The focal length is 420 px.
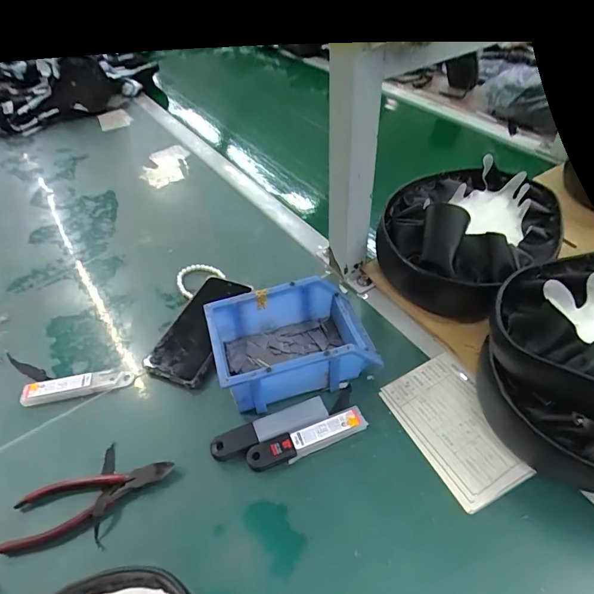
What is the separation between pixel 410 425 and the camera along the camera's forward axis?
1.494 feet

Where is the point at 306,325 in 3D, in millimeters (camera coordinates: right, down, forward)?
(13, 37, 547)

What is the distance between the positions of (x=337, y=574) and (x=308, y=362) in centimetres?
18.9

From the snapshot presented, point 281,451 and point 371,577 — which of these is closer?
point 371,577

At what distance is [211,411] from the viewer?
0.472m

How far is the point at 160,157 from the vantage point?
0.995m

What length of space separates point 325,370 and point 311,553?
0.172 m

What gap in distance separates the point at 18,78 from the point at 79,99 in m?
0.311

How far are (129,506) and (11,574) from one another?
0.111 meters

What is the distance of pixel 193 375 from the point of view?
50.6cm

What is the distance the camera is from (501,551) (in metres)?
0.372

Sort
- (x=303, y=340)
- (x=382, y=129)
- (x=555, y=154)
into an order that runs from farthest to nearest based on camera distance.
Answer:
(x=382, y=129)
(x=555, y=154)
(x=303, y=340)

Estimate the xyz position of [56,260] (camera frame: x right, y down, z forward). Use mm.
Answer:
(-399, -60, 692)

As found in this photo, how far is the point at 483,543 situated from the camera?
377 mm

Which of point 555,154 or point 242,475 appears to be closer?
point 242,475

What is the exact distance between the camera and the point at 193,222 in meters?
0.769

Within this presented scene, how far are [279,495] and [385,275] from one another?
32.5 cm

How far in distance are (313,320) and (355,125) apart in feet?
0.795

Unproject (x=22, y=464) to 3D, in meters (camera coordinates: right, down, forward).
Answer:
(-0.300, 0.184, 0.457)

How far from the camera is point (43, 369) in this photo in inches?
21.18

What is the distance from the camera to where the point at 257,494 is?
1.361ft

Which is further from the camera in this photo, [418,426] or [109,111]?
[109,111]

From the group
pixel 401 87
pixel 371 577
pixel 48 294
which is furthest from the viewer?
pixel 401 87
